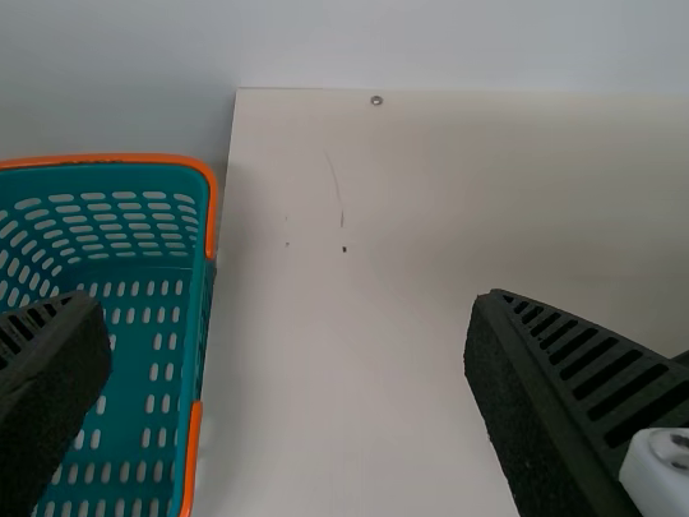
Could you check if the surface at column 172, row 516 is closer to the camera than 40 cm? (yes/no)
Yes
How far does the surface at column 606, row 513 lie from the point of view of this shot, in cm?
About 6.4 cm
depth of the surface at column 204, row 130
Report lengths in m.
About 0.657 m
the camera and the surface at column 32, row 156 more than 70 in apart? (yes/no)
No
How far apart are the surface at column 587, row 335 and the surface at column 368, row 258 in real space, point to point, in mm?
About 402 mm
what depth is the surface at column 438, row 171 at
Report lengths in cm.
About 54.9 cm
